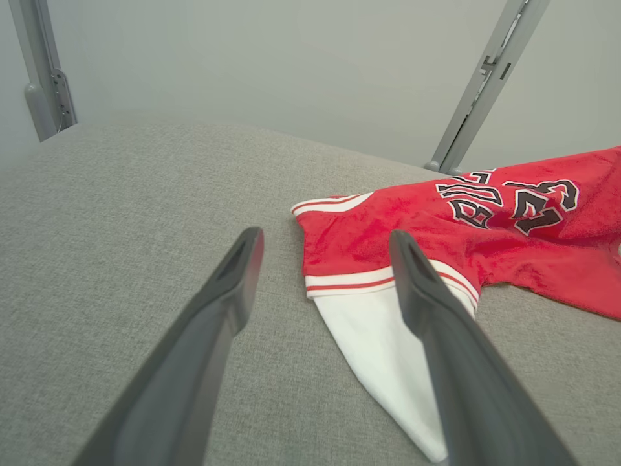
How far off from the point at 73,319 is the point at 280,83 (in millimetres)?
676

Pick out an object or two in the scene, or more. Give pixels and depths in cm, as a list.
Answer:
- white sleeve (381,349): 21.2 cm

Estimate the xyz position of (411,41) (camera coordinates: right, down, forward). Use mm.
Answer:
(213, -406, 645)

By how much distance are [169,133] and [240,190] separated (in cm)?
15.3

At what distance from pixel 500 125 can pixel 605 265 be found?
0.499 m

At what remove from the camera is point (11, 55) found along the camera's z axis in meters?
0.588

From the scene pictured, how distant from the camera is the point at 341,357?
21.1 cm

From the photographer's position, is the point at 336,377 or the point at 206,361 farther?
the point at 336,377

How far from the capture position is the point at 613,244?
14.14 inches

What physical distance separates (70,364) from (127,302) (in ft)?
0.148

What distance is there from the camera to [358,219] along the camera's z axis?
0.906ft

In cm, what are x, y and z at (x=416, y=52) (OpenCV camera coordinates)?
(23.0, -38.9, 65.8)

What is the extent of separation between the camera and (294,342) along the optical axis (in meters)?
0.212

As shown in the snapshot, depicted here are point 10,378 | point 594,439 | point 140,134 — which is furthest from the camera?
point 140,134

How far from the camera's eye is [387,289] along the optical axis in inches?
9.51

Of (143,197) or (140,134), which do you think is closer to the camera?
(143,197)

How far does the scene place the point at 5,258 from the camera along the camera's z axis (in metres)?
0.218

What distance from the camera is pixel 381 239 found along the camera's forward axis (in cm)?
26.4
